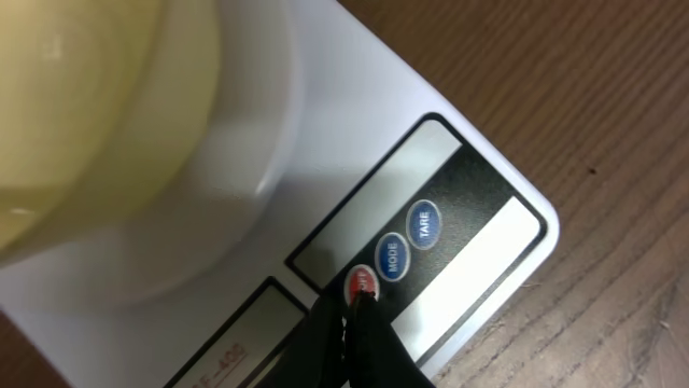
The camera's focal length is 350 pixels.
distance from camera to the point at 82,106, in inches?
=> 3.9 in.
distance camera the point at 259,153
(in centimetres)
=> 10.3 cm.
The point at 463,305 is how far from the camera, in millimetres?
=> 113 mm.
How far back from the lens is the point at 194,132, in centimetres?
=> 9.9 cm.
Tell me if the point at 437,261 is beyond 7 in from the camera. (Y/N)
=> N.
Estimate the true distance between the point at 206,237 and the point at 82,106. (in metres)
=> 0.052 m.
